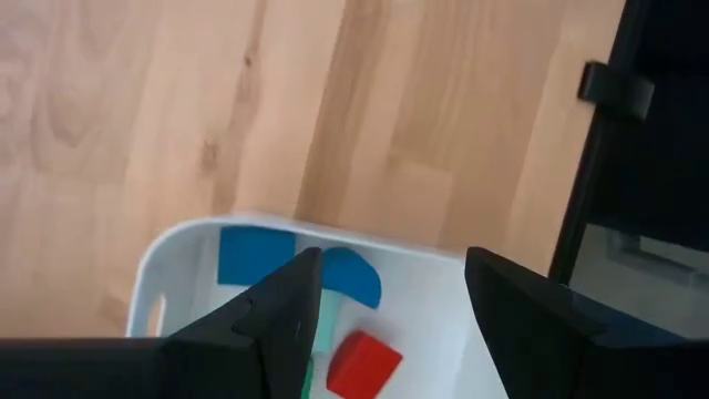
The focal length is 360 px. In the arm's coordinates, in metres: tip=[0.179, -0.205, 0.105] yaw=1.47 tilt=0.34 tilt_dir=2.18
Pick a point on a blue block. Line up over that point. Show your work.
Blue block: at (257, 248)
Going straight down, the gripper lands at: (326, 212)
Offset right in the image ≈ -0.041 m
Offset up in the image ≈ -0.015 m
Image right, in the arm's axes = (cos(yaw), sin(yaw)) = (cos(1.47), sin(1.47)) = (0.101, 0.995)
Image up, in the arm's axes = (-sin(yaw), cos(yaw)) = (-0.995, 0.101)
Move = offset right × image right + offset up × image up = -0.041 × (0.101, 0.995) + (-0.015) × (-0.995, 0.101) = (0.011, -0.042) m
Target = tip + move = (0.179, -0.205) + (0.011, -0.042) = (0.190, -0.247) m
Distance to move = √(0.011² + (-0.042)²) = 0.043 m
Already lined up (within 0.02 m)? 0.043 ≥ 0.02, so no
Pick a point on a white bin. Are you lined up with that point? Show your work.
White bin: at (422, 320)
Going straight down, the gripper lands at: (326, 212)
Offset right in the image ≈ 0.064 m
Offset up in the image ≈ -0.076 m
Image right, in the arm's axes = (cos(yaw), sin(yaw)) = (cos(1.47), sin(1.47)) = (0.101, 0.995)
Image up, in the arm's axes = (-sin(yaw), cos(yaw)) = (-0.995, 0.101)
Move = offset right × image right + offset up × image up = 0.064 × (0.101, 0.995) + (-0.076) × (-0.995, 0.101) = (0.082, 0.056) m
Target = tip + move = (0.179, -0.205) + (0.082, 0.056) = (0.261, -0.149) m
Distance to move = √(0.082² + 0.056²) = 0.099 m
Lined up (within 0.02 m)? 0.099 ≥ 0.02, so no
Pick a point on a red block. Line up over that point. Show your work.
Red block: at (366, 360)
Going straight down, the gripper lands at: (326, 212)
Offset right in the image ≈ 0.018 m
Offset up in the image ≈ -0.085 m
Image right, in the arm's axes = (cos(yaw), sin(yaw)) = (cos(1.47), sin(1.47)) = (0.101, 0.995)
Image up, in the arm's axes = (-sin(yaw), cos(yaw)) = (-0.995, 0.101)
Move = offset right × image right + offset up × image up = 0.018 × (0.101, 0.995) + (-0.085) × (-0.995, 0.101) = (0.086, 0.009) m
Target = tip + move = (0.179, -0.205) + (0.086, 0.009) = (0.265, -0.196) m
Distance to move = √(0.086² + 0.009²) = 0.086 m
Already lined up (within 0.02 m)? 0.086 ≥ 0.02, so no
